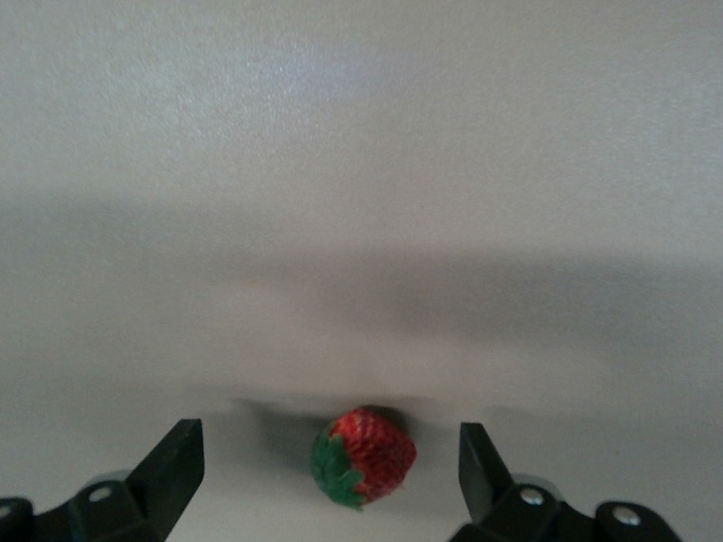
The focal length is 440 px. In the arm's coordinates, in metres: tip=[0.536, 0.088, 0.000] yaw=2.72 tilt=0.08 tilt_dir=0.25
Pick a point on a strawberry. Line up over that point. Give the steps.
Strawberry: pixel (363, 456)
Spot straight below the gripper: (335, 431)
Gap right in the image ≈ 0.011 m
Gap up in the image ≈ 0.000 m
Image right, in the arm's axes = (cos(yaw), sin(yaw)) = (cos(2.72), sin(2.72)) = (-0.912, 0.409)
Image up, in the arm's axes = (-sin(yaw), cos(yaw)) = (-0.409, -0.912)
Move = gap right × image right + gap up × image up = 0.011 × (-0.912, 0.409) + 0.000 × (-0.409, -0.912) = (-0.010, 0.004) m
Target = tip + move = (0.536, 0.088) + (-0.010, 0.004) = (0.526, 0.092) m
Distance to move = √((-0.010)² + 0.004²) = 0.011 m
Lined up before the move (within 0.02 m)? 0.011 < 0.02, so yes
